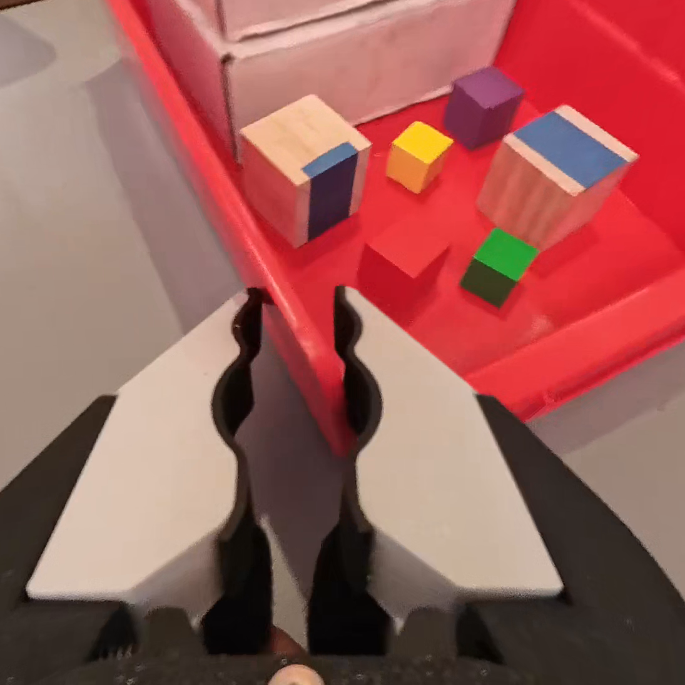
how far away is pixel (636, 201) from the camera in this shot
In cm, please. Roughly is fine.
The depth is 26cm.
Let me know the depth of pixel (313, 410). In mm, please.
161mm.
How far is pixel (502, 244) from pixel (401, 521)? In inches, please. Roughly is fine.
Approximately 7in.
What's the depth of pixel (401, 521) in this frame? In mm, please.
Estimated at 72mm.
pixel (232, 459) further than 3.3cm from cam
yes
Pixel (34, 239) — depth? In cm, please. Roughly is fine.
22cm.
